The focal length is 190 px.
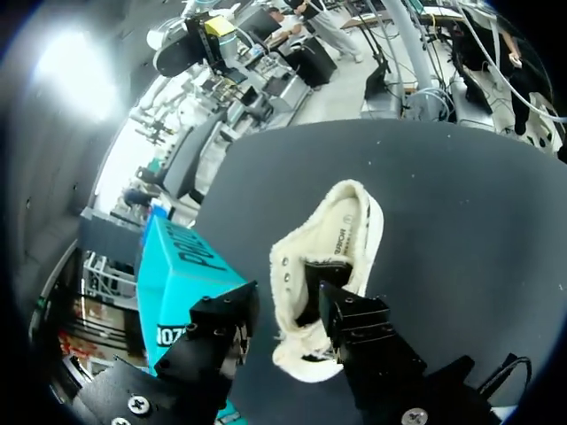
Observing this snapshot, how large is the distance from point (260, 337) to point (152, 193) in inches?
197.56

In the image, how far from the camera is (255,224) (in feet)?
1.28

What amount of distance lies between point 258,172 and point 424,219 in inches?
15.03

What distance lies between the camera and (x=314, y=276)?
0.19 m

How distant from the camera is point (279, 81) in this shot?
63.69 inches

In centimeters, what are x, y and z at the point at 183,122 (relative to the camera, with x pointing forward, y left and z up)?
(389.4, 276.0, 249.7)

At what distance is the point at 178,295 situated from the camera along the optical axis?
23.6 cm

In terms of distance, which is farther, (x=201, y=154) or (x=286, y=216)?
(x=201, y=154)

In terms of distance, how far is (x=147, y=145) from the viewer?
3310 mm

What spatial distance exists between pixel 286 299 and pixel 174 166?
1954mm

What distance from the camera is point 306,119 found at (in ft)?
5.54

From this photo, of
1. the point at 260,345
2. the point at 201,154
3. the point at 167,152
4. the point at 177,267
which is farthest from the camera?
the point at 167,152

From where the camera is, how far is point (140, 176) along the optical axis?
3433 mm

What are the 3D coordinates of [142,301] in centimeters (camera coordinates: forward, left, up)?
(41.5, 46.8, -26.7)

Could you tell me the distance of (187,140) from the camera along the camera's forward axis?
5.580 feet

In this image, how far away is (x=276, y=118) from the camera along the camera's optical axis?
187.5 centimetres

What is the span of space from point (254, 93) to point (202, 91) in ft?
4.95

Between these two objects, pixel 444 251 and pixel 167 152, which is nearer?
pixel 444 251

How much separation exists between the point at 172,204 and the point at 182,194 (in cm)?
16.5

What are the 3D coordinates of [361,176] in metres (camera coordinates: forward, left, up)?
(0.270, -0.113, 0.063)

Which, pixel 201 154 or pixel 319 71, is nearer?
pixel 201 154

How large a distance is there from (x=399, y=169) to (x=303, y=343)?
0.26 metres

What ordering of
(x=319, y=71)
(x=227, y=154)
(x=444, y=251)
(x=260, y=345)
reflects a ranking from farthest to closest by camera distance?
(x=319, y=71) > (x=227, y=154) > (x=260, y=345) > (x=444, y=251)
